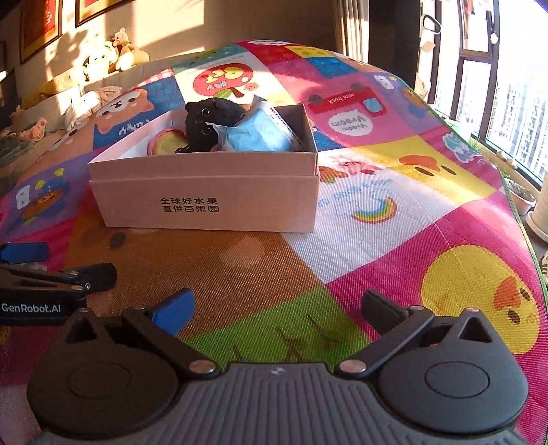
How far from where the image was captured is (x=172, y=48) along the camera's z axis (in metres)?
1.113

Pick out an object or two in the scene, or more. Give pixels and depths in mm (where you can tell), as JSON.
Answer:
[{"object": "cardboard box", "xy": [205, 192], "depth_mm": 183}, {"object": "black plush", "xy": [215, 119]}, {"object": "mat", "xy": [394, 239], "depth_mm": 197}, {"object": "blue packet", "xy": [254, 135], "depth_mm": 187}]

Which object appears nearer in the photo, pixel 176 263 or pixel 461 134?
pixel 176 263

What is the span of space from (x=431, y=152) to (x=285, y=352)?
44.0 cm

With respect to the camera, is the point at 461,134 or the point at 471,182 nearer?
the point at 471,182

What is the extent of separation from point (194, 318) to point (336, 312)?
0.281 feet

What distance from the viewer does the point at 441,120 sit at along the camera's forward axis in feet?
1.473

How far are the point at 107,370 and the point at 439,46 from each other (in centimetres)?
393.1

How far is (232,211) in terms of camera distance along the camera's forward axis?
0.634 feet

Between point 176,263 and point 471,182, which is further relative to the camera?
point 471,182

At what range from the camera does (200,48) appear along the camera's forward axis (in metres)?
1.127

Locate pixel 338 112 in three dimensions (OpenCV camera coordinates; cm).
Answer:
(11.6, -22.6, 44.1)

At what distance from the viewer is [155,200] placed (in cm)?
18.8

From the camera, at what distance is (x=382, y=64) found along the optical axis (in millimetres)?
887

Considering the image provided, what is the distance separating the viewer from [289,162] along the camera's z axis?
169 millimetres

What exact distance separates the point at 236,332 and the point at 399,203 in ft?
0.642

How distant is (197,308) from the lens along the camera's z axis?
0.148 meters

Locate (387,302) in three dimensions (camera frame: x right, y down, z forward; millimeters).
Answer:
(49, 32, 104)
